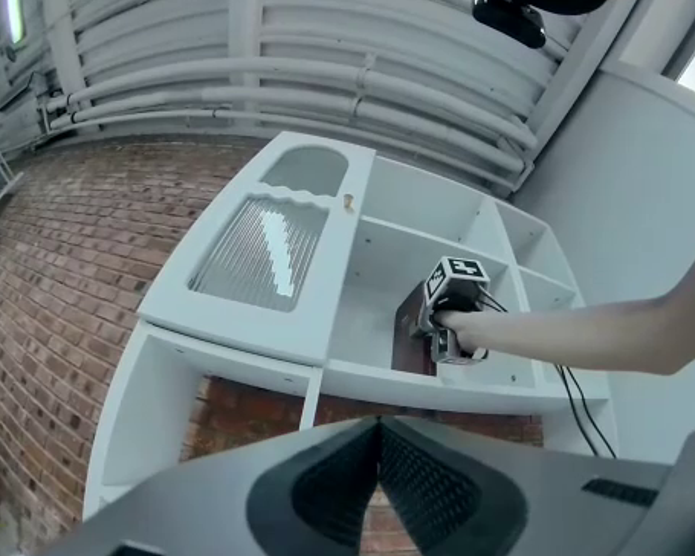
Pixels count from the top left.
Compare the point at (361, 428) with the point at (573, 304): which one is closer to the camera? Format: JSON
Answer:
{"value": "point at (361, 428)"}
What's the length of the vector from the point at (538, 185) to the point at (422, 158) in cm? Format: JSON
Answer:
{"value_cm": 74.6}
I want the one farther from the camera, the point at (422, 158) or the point at (385, 344). Format: JSON
Answer:
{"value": "point at (422, 158)"}
Of the two, the point at (202, 417) and the point at (538, 185), which one is farther back? Format: JSON
Answer:
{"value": "point at (538, 185)"}
Please tell me the depth of the point at (533, 132) as seen from the camera. Report lengths in cm. Format: JSON
Answer:
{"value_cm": 102.6}
Kindly provide the distance between the point at (573, 304) and the point at (533, 132). Report lengths in cm. Format: JSON
Answer:
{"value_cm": 120.2}
